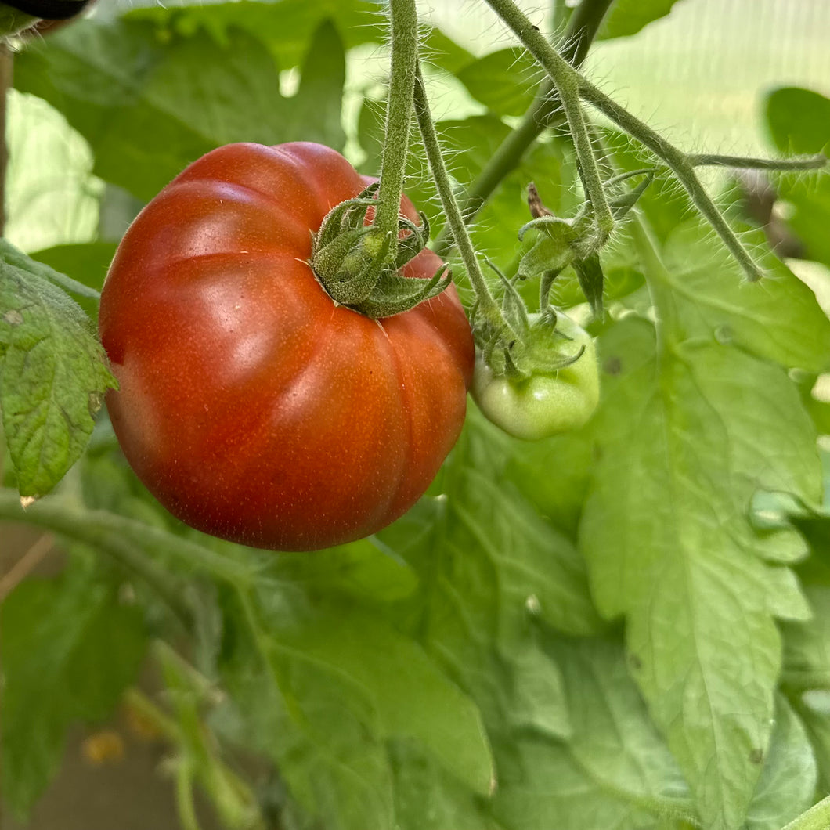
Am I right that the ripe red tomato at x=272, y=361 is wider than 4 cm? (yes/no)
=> Yes.
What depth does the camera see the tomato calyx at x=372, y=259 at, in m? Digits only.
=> 0.297
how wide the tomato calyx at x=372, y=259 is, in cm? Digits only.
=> 2.9
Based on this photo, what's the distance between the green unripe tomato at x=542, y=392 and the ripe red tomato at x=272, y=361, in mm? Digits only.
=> 73
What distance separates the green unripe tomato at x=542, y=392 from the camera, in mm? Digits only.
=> 329
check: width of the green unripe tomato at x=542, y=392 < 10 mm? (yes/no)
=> No.
